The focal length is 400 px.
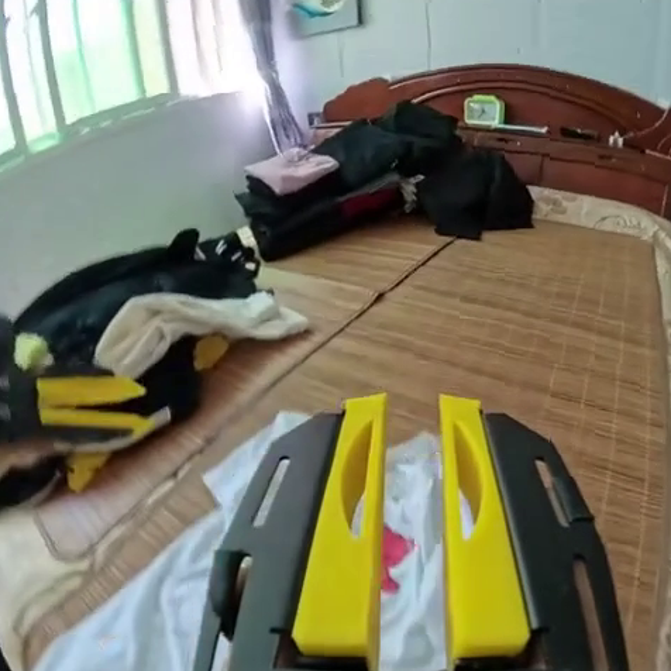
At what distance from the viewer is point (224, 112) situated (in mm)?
2110

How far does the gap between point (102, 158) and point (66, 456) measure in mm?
1583

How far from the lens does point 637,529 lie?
1.202ft

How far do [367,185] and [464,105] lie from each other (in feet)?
2.535

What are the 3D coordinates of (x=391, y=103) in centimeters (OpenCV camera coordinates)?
(23.6, -122.8, 193.4)

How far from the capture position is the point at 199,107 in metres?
1.985

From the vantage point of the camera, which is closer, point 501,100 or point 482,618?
point 482,618

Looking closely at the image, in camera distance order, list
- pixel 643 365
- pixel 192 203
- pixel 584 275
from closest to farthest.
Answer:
pixel 643 365 → pixel 584 275 → pixel 192 203

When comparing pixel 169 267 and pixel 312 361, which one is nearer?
pixel 312 361

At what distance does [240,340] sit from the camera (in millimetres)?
896

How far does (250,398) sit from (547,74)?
1.794 meters

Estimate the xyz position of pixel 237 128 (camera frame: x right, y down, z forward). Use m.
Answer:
(-0.600, -1.209, 2.199)

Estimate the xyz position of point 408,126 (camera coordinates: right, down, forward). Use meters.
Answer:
(0.245, -0.823, 1.449)

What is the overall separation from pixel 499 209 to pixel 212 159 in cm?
157.4

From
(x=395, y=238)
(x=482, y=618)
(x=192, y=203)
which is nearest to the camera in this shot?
(x=482, y=618)

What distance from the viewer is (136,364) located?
2.333 ft

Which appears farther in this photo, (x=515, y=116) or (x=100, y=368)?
(x=515, y=116)

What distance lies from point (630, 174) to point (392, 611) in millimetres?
1719

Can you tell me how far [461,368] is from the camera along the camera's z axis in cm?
69.6

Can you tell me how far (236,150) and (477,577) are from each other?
2.514m

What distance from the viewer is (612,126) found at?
131.7 centimetres

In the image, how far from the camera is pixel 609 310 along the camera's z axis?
0.809 m

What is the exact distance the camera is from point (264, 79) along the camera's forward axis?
85.02 inches
